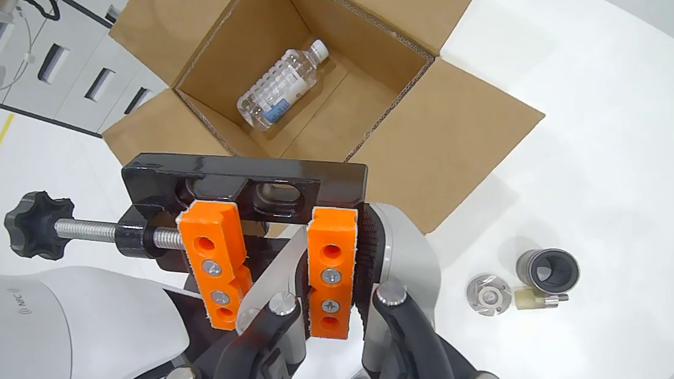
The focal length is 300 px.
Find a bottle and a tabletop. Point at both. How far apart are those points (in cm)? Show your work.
Bottle: at (284, 82), depth ~ 50.1 cm
Tabletop: at (590, 131), depth ~ 38.0 cm
Offset in the image plane ~ 44.8 cm
Depth offset = 50.1 - 38.0 = 12.1 cm
Distance = sqrt(offset in the image plane**2 + depth offset**2) = sqrt(44.8**2 + 12.1**2) = 46.4 cm
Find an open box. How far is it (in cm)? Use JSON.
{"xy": [451, 131], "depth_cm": 28.1}
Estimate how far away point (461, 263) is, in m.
0.421
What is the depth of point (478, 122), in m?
0.271
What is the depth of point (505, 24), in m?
0.429
